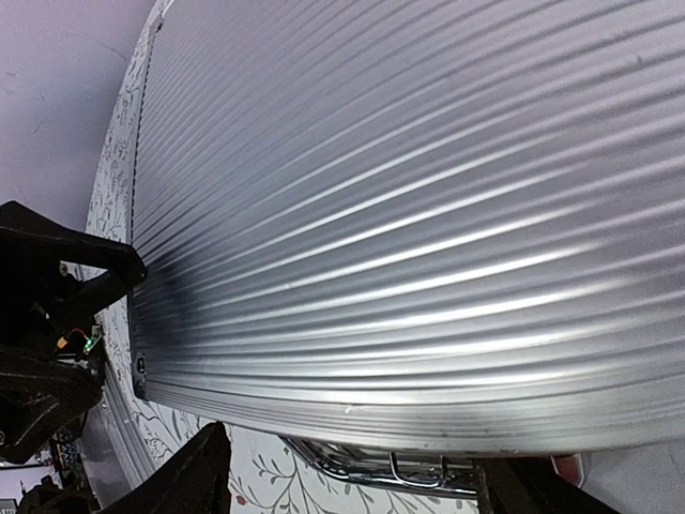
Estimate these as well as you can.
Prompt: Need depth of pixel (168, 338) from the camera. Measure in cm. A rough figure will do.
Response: 11 centimetres

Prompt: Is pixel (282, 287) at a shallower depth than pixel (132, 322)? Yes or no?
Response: yes

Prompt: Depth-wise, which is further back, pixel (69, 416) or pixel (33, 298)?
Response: pixel (33, 298)

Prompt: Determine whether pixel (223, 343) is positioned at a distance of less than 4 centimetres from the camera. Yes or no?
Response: no

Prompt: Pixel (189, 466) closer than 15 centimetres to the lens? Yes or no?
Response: yes

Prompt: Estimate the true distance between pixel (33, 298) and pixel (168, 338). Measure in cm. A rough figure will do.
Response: 9 centimetres

